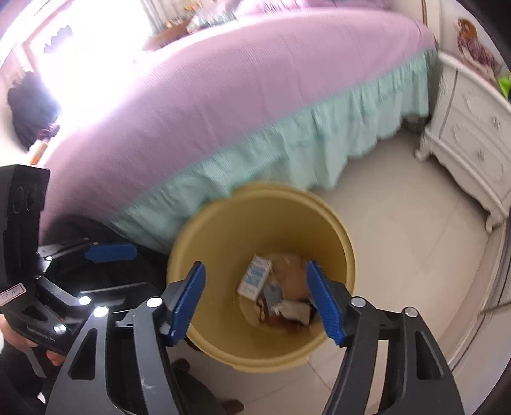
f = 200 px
more remote of the purple cover at (x=255, y=89) and the small white-and-blue box at (x=255, y=278):
the small white-and-blue box
physical length of the small white-and-blue box at (x=255, y=278):
4.5 inches
depth at the white perforated insole at (x=292, y=310):
15.9 inches
dist the white perforated insole at (x=292, y=310) to the small white-and-blue box at (x=255, y=278):
5.0 inches
